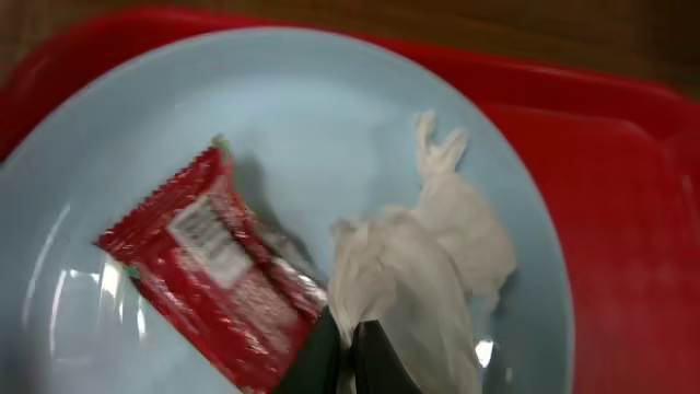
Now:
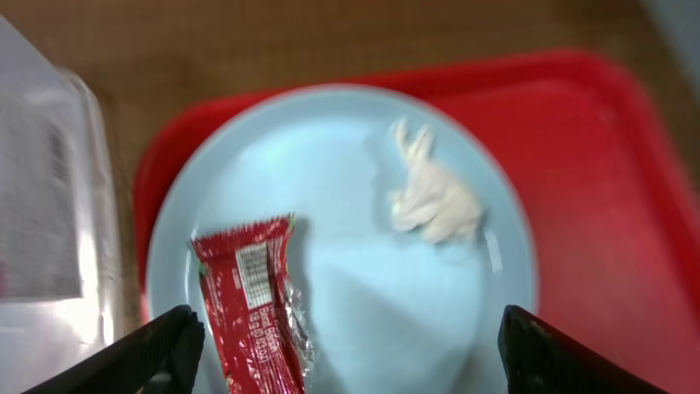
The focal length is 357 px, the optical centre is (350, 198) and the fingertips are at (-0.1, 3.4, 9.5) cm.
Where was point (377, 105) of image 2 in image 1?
[405, 80]
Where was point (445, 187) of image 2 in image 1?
[474, 219]
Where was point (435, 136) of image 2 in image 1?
[467, 147]
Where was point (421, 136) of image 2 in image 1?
[451, 140]
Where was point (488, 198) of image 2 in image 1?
[522, 250]
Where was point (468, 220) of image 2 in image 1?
[496, 275]
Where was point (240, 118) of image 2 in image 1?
[202, 38]
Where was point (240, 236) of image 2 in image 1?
[163, 204]
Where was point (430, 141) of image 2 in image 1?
[460, 151]
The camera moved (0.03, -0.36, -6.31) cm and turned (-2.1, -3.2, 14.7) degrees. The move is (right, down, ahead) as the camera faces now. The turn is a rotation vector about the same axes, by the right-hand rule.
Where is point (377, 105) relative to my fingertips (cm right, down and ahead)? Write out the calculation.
In image 1: (405, 80)
Lens distortion: small
Without the rotation = (405, 80) rotated by (2.1, 3.2, -14.7) degrees = (392, 51)
Parallax in y = 51 - 105 = -54 px
Pixels from centre = 51 - 198 = -147 px
Depth = (focal length × move down - pixels from centre × move ahead) / parallax = (357 × (-0.36) - (-147) × (-6.31)) / (-54) = (-128.52 - 927.57) / (-54) = -1056.09 / (-54) = 19.6 cm
Right of the camera = (x - centre x) × depth / focal length = (377 - 350) × 19.6 / 357 = 1.5 cm
Down from the camera = (y - centre y) × depth / focal length = (105 - 198) × 19.6 / 357 = -5.1 cm
From the fingertips = (right, down, depth) - fingertips = (1.5, -5.1, 19.6) - (-0.1, 3.4, 9.5) = (1.6, -8.5, 10.1) cm
Is that point where the fingertips would close? no
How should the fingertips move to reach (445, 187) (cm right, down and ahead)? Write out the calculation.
In image 1: (474, 219)
Lens distortion: small
Without the rotation = (474, 219) rotated by (2.1, 3.2, -14.7) degrees = (496, 171)
Parallax in x = 496 - 445 = 51 px
Pixels from centre = 496 - 350 = 146 px
Depth = (focal length × move right - pixels from centre × move ahead) / parallax = (357 × 0.03 - 146 × (-6.31)) / 51 = (10.71 - (-921.26)) / 51 = 931.97 / 51 = 18.3 cm
Right of the camera = (x - centre x) × depth / focal length = (445 - 350) × 18.3 / 357 = 4.9 cm
Down from the camera = (y - centre y) × depth / focal length = (187 - 198) × 18.3 / 357 = -0.6 cm
From the fingertips = (right, down, depth) - fingertips = (4.9, -0.6, 18.3) - (-0.1, 3.4, 9.5) = (5.0, -4.0, 8.8) cm
Is that point where the fingertips would close? no
